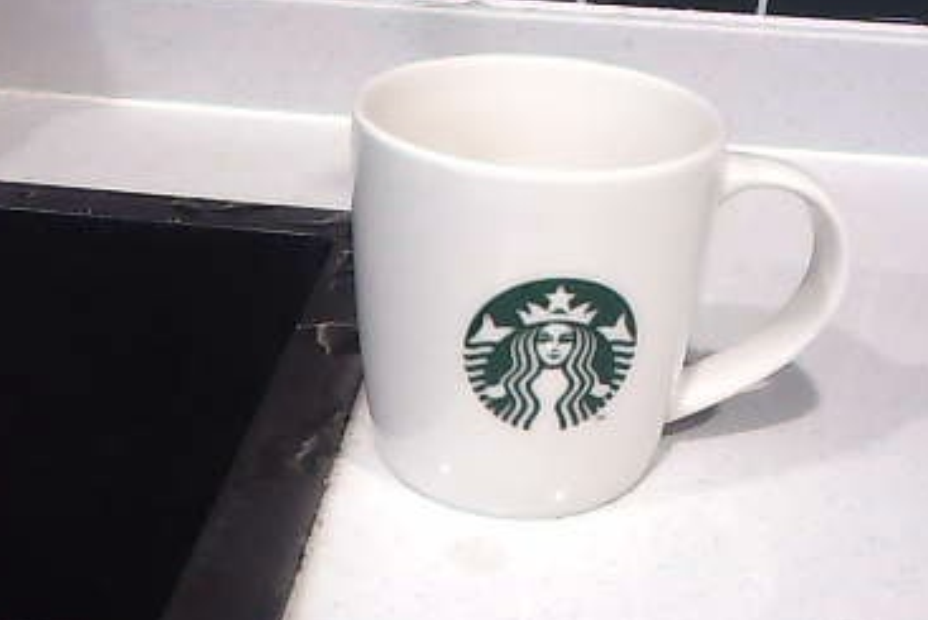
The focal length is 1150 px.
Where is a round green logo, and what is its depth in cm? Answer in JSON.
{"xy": [552, 340], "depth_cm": 25.4}
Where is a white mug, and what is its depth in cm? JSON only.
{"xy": [537, 193], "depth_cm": 23.4}
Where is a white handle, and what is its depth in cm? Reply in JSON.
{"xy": [790, 332], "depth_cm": 30.3}
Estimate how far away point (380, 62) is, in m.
0.512
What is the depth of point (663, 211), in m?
0.244
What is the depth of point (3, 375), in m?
0.449
